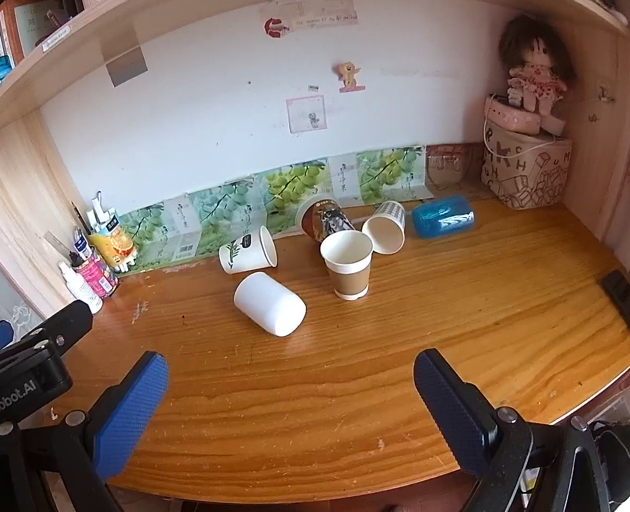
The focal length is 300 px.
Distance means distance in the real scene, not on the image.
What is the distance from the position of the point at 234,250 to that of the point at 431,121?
1.559 feet

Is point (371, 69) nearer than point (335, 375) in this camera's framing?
No

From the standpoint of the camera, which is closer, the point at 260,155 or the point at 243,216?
the point at 260,155

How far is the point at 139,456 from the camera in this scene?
10.75 inches

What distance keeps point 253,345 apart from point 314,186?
36.2cm

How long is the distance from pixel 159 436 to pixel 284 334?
22.8 cm

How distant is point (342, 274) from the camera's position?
392 millimetres

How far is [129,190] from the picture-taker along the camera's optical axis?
55.7 centimetres

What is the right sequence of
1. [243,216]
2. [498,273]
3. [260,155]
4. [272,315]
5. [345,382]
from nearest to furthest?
[345,382] < [272,315] < [498,273] < [260,155] < [243,216]

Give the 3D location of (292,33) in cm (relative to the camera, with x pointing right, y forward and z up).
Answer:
(-3.1, 41.5, 39.2)

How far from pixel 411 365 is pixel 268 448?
0.199 m

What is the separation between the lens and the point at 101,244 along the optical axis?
511 mm

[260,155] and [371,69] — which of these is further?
[260,155]

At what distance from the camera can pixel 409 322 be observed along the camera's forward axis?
38.8cm

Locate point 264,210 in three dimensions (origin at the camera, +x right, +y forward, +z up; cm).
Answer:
(-11.0, 64.2, 10.0)

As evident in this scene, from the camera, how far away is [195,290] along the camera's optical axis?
1.649ft

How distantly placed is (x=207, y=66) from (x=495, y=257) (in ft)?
1.995

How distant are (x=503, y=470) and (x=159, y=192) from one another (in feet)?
2.239

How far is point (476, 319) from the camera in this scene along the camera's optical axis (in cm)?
36.9

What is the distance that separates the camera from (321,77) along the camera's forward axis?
474mm

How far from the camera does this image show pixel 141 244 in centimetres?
65.0

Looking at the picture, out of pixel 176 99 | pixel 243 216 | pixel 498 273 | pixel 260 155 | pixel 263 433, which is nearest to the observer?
pixel 263 433

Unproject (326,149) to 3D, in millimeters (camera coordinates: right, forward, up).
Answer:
(25, 570, 214)
